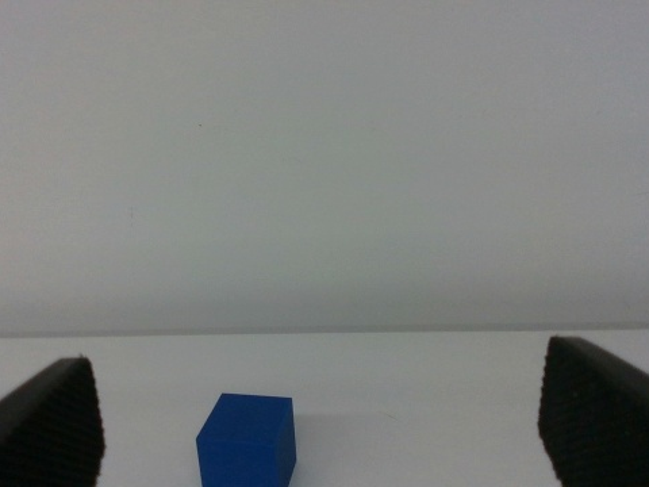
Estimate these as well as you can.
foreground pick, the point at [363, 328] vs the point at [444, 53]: The point at [444, 53].
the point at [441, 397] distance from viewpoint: 50 centimetres.
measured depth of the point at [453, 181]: 61 centimetres.
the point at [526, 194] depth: 62 centimetres.
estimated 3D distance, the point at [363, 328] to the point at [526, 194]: 22 centimetres.
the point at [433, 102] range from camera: 59 centimetres.
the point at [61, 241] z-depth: 64 centimetres.
